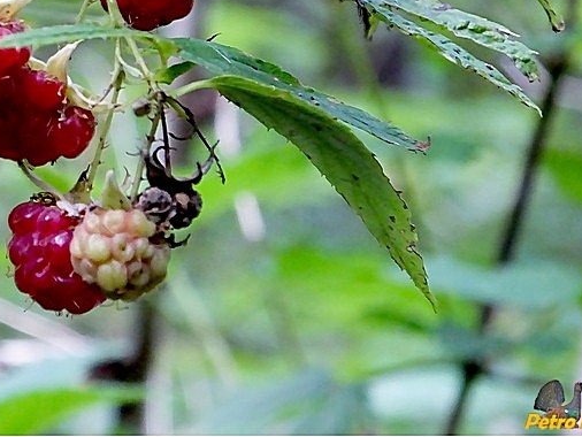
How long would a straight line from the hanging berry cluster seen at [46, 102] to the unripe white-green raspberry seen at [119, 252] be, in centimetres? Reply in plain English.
Taking depth into account, the hanging berry cluster seen at [46, 102] and the unripe white-green raspberry seen at [119, 252] are 2.2 centimetres apart.
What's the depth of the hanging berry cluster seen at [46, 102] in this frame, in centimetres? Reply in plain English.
From where the picture was taken, the hanging berry cluster seen at [46, 102] is about 24.1 centimetres away.
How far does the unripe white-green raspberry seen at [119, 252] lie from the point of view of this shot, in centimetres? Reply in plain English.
The distance between the lens and the unripe white-green raspberry seen at [119, 252] is 23.5 centimetres.
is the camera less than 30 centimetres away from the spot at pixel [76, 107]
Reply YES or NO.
YES
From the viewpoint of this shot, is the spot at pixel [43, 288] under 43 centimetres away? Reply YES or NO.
YES
